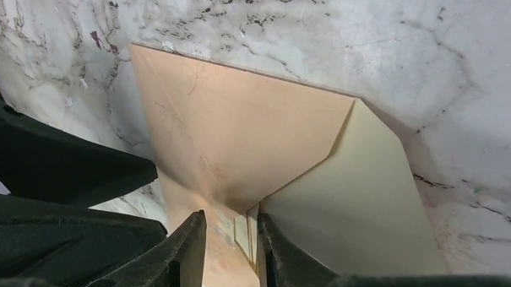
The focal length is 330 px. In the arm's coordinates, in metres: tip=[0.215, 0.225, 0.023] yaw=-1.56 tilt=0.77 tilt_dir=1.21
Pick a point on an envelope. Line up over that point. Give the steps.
Envelope: pixel (224, 115)
Going straight down, the gripper lands at: (245, 209)
Error right in the picture: about -0.011 m
Error up in the picture: about 0.044 m
Picture right, in the arm's axes = (cos(yaw), sin(yaw)) = (cos(-1.56), sin(-1.56)) = (0.011, -1.000)
Picture up, in the arm's axes = (-sin(yaw), cos(yaw)) = (1.000, 0.011)
Move = error right * picture right + error up * picture up = -0.011 * (0.011, -1.000) + 0.044 * (1.000, 0.011) = (0.044, 0.011) m
Goal = tip + move = (0.215, 0.225) + (0.044, 0.011) = (0.259, 0.236) m
Distance to move = sqrt(0.044^2 + 0.011^2) = 0.045 m
Already lined up (within 0.02 m)? 0.045 >= 0.02, so no
